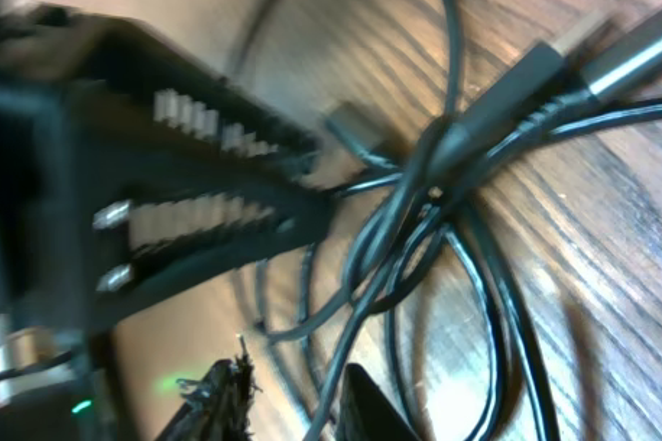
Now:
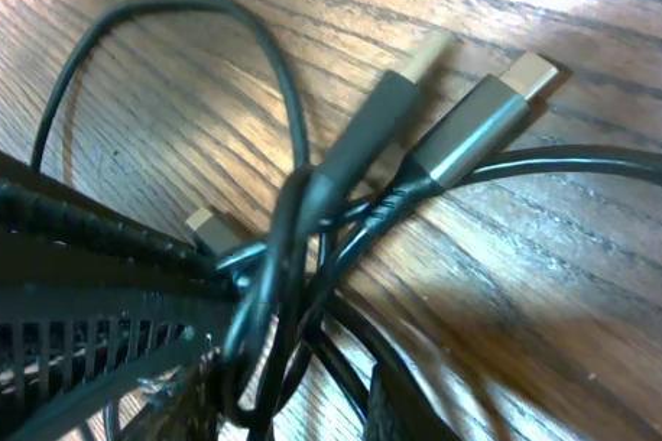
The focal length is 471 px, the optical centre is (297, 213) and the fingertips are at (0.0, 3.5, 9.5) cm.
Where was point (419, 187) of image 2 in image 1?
[578, 99]
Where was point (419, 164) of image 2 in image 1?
[582, 77]
